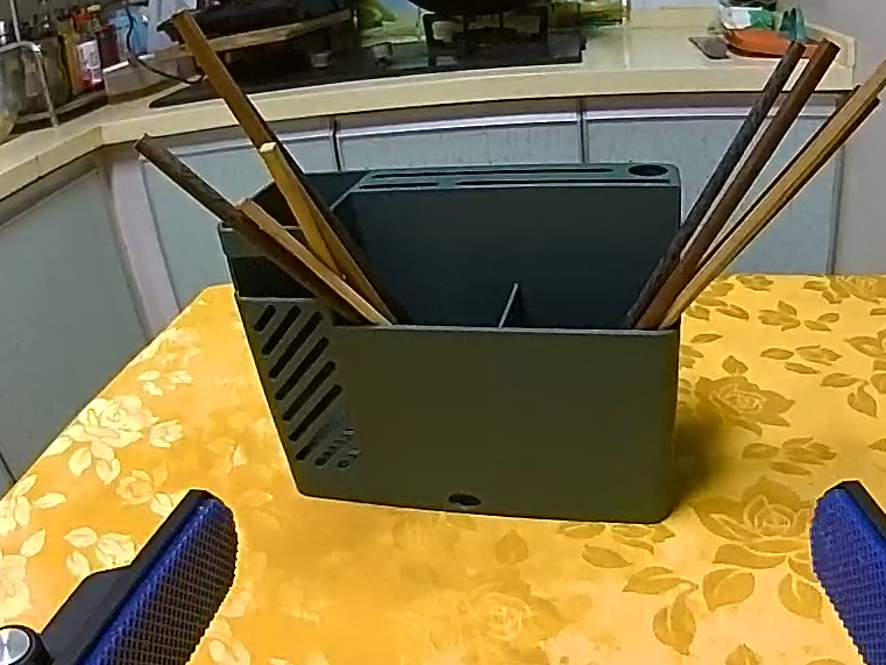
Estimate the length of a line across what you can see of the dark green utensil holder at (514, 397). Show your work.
True size: about 17.4 cm
Edges: (448, 509), (451, 169)
Apparent size = sqrt((451 - 448)^2 + (509 - 169)^2) = 340 px
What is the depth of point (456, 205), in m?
0.331
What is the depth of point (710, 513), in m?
0.351
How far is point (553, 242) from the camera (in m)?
0.333
